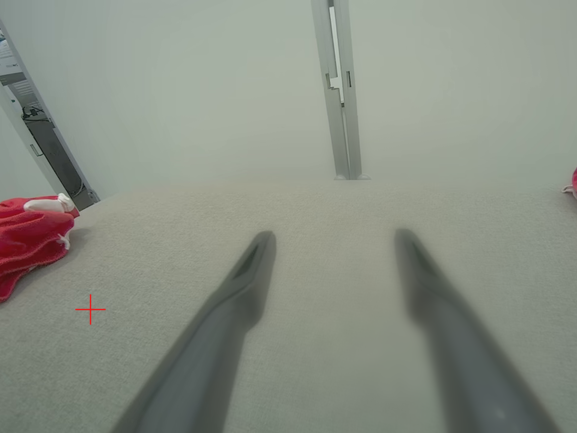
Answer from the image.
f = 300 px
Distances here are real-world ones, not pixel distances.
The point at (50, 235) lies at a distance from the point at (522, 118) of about 89 centimetres.
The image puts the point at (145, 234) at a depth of 44 centimetres.
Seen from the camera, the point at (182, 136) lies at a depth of 96 centimetres.
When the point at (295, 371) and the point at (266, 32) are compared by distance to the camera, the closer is the point at (295, 371).
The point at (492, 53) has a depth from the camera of 55 centimetres.
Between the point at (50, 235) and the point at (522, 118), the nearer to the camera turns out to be the point at (50, 235).
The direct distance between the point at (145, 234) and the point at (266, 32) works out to 55 centimetres.
